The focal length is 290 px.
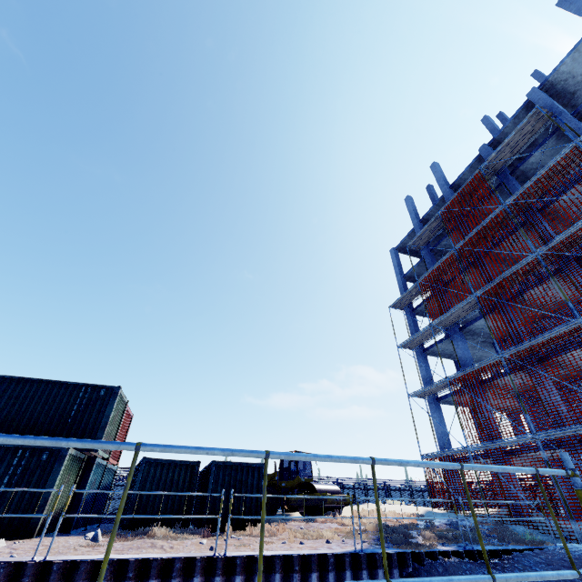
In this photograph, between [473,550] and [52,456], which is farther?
[52,456]

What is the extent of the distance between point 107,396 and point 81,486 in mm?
3455

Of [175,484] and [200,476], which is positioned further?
[200,476]

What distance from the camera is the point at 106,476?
48.5ft

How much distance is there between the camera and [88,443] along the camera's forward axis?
1301 millimetres

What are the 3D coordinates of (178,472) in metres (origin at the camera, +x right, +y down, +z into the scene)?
(-4.91, 7.93, 12.73)

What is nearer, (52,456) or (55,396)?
(52,456)

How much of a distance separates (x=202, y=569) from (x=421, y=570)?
6.23m

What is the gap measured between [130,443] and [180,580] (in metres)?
8.46

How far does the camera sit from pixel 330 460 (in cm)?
158

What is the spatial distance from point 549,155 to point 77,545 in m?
29.9

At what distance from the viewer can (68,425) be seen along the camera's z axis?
11.7 meters

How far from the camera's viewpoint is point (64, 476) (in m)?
10.5

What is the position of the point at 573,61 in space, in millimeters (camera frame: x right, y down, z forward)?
(17511, -14240, 18047)

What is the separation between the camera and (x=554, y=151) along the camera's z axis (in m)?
18.6

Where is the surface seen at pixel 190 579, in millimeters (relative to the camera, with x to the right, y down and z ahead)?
(-2386, 6856, 6910)

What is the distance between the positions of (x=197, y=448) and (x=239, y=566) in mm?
8500

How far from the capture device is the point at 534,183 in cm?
1634

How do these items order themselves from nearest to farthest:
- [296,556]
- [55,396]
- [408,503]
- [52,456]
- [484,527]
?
1. [296,556]
2. [52,456]
3. [55,396]
4. [484,527]
5. [408,503]

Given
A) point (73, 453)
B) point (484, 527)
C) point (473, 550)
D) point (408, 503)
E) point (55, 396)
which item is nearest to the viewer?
point (473, 550)

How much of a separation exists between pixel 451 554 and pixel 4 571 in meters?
11.7

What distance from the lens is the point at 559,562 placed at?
29.8 feet

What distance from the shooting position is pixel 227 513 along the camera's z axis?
12039 millimetres
